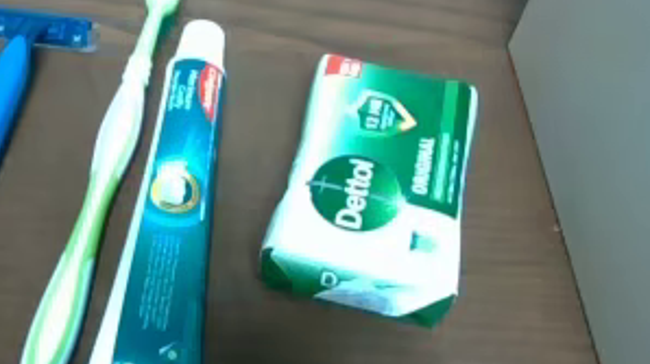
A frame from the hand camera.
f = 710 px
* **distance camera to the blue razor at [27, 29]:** 27cm
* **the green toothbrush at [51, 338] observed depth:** 20cm
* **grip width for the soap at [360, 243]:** 5cm
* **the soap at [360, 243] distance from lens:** 20cm
